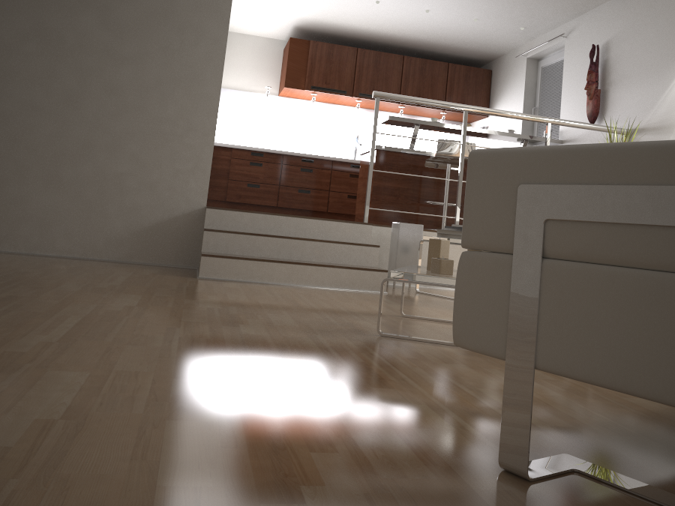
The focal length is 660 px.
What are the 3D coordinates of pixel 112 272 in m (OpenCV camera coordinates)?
(-1.33, 0.11, 3.97)

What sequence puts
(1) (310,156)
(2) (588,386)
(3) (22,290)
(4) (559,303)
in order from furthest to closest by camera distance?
(1) (310,156) > (3) (22,290) > (2) (588,386) > (4) (559,303)

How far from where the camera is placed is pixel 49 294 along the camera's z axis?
2797 mm

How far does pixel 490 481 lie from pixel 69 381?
3.01 feet

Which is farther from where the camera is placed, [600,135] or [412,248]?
[600,135]

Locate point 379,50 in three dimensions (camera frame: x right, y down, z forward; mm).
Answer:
(553, -2689, 8481)

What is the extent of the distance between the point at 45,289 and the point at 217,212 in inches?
70.2

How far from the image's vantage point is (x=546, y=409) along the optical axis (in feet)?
5.52

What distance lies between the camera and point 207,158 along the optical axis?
4825mm

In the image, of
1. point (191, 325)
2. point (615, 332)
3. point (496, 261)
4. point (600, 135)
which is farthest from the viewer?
point (600, 135)

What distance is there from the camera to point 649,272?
998 millimetres

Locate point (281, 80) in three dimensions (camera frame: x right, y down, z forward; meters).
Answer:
(-0.73, -2.22, 8.28)

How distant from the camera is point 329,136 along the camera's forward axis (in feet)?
28.4

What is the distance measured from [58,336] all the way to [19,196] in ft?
9.90

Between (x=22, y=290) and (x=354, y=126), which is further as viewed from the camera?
(x=354, y=126)

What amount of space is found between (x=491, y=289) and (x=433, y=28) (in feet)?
22.0

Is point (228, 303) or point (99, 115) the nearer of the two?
point (228, 303)

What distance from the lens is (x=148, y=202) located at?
4.76m

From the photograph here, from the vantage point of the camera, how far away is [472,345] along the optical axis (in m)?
1.27

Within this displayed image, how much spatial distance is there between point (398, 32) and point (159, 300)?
223 inches

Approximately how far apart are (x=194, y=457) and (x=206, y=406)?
29cm

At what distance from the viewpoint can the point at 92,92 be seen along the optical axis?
463 cm

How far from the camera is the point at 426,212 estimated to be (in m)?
6.54
